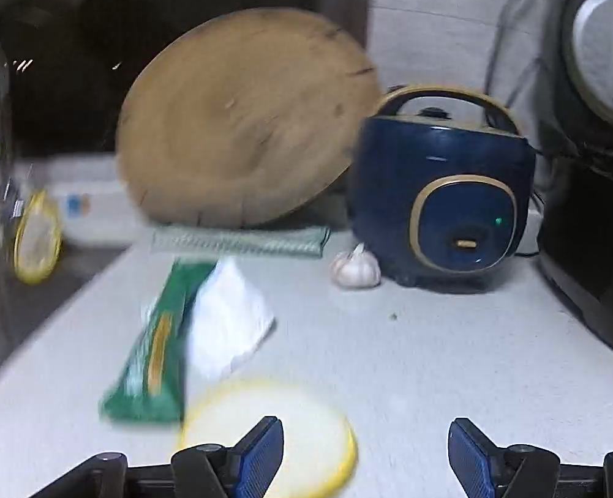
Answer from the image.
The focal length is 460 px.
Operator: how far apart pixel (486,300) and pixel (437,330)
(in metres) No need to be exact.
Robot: About 0.10 meters, straight-line.
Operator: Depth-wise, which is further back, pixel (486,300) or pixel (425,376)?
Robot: Farther: pixel (486,300)
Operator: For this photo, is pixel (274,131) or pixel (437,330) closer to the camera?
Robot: Pixel (437,330) is the nearer one.
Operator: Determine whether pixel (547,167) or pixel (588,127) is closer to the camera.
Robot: Pixel (588,127).
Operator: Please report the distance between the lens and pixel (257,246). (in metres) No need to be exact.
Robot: It's 0.59 meters away.
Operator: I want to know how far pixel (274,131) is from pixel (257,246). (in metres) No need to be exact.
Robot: ~0.16 meters
